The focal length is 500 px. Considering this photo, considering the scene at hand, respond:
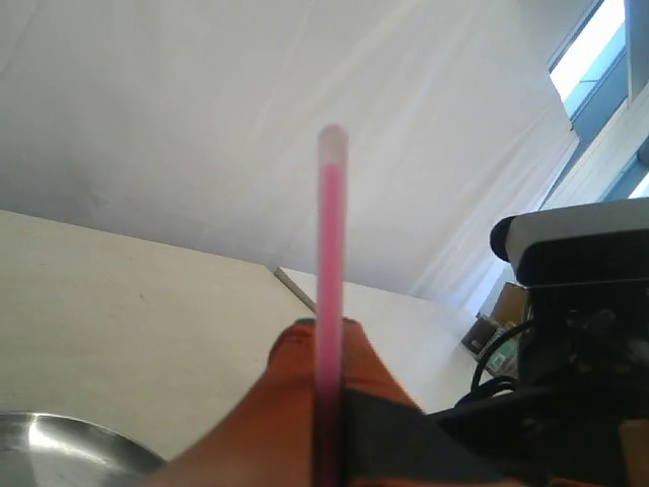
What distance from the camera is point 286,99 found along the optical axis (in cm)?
105.3

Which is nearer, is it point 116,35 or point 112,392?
point 112,392

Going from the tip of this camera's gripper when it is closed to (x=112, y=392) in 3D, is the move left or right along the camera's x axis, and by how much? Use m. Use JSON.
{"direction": "left", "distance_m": 0.214}

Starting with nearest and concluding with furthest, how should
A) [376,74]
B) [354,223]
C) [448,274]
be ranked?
[376,74] < [354,223] < [448,274]

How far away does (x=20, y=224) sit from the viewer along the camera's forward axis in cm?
69.7

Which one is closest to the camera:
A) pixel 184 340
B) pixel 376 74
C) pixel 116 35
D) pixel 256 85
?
pixel 184 340

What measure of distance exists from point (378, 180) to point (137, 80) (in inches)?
29.18

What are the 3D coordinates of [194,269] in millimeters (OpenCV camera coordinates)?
(-235, 88, 909)

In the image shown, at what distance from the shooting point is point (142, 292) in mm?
723

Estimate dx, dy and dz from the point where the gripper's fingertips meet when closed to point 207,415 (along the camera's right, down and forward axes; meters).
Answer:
(-0.131, 0.186, 0.443)

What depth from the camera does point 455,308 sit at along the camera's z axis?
2236 millimetres

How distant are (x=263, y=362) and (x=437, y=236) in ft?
3.870

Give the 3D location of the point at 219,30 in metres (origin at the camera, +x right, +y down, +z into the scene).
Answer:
(-0.183, -0.334, 0.884)

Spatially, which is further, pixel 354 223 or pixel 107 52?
pixel 354 223

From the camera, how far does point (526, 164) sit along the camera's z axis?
6.471 feet

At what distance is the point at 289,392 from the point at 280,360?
0.44 inches

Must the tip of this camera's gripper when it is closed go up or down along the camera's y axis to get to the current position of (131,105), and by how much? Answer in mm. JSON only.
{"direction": "up", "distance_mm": 229}

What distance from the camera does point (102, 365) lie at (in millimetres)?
535

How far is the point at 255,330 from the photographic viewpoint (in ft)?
2.738

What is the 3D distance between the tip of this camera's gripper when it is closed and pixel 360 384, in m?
0.034

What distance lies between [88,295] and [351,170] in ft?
2.619

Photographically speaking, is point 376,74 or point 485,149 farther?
point 485,149

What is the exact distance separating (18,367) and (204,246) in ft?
2.205

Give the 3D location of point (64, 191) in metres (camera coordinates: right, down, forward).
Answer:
(-0.445, -0.051, 0.865)

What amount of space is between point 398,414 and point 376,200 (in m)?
1.380

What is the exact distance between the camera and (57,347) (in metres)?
0.519

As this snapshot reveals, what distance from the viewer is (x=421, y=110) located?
135.9 cm
